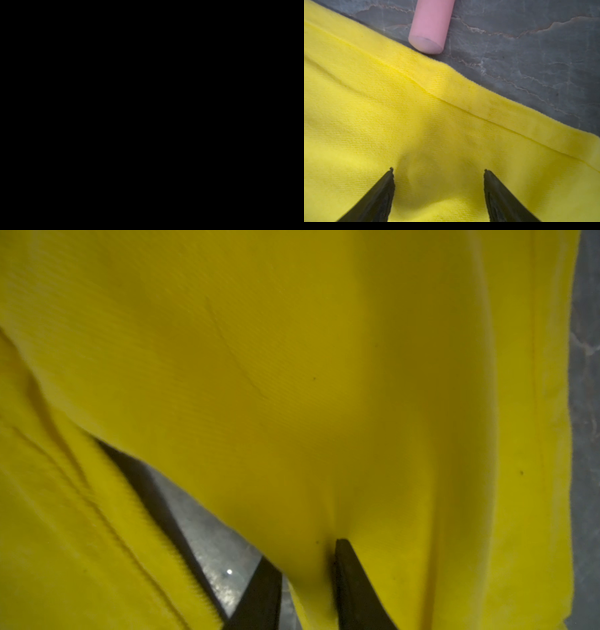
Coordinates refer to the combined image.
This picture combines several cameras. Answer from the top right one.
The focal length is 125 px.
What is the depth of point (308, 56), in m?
0.094
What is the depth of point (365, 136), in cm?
9.7
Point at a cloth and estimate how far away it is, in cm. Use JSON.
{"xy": [355, 115], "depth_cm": 9.7}
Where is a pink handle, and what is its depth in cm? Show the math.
Position in the image: (429, 29)
Endpoints: (412, 19), (448, 29)
Span in the image = sqrt((448 - 412)**2 + (29 - 19)**2) = 37 px
True span ~ 2.5 cm
Distance = focal length * true span / span in the image = 125 * 2.5 / 37 = 8.4 cm
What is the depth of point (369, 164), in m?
0.097
